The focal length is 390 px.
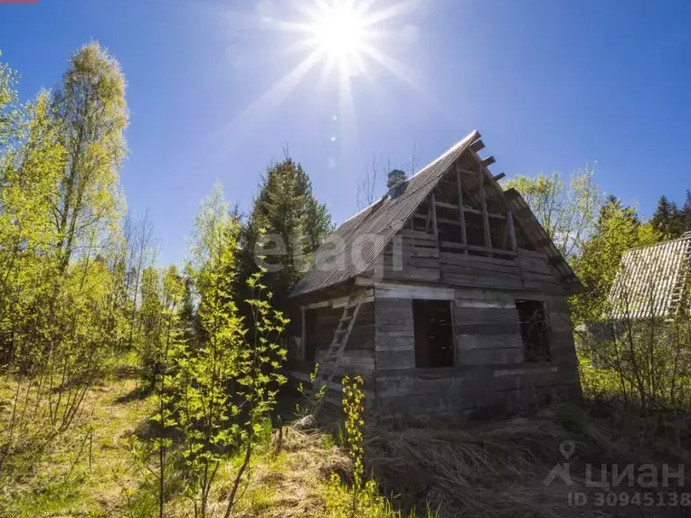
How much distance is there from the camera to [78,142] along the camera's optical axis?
16424 millimetres

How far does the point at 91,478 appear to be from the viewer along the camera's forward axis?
6.13m

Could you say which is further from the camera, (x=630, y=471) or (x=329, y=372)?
(x=329, y=372)

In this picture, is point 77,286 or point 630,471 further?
point 77,286

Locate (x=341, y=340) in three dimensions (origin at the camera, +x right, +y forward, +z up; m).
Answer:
(-0.14, 10.49, -2.20)

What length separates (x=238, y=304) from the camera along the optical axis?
12.9 metres

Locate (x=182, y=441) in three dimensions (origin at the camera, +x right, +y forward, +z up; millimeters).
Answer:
(-3571, 8307, -3972)

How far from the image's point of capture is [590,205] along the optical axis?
24358 mm

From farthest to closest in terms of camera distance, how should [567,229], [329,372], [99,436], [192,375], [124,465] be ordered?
[567,229], [329,372], [99,436], [124,465], [192,375]

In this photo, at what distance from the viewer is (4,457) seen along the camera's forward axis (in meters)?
6.66

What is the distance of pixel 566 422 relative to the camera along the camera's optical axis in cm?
903

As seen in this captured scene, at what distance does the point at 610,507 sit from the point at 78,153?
67.0ft

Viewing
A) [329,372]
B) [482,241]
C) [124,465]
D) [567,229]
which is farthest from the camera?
[567,229]

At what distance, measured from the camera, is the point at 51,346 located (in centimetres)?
841

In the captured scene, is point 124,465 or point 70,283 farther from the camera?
point 70,283

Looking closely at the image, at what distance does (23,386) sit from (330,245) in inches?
449

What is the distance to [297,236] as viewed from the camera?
45.9 feet

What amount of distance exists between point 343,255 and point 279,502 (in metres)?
8.09

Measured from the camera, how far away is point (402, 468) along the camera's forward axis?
6152mm

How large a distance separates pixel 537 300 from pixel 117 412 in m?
12.6

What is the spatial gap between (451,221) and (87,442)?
33.7 ft

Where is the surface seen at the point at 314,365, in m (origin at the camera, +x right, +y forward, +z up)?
(-0.98, 11.84, -3.27)

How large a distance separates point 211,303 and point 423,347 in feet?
39.2
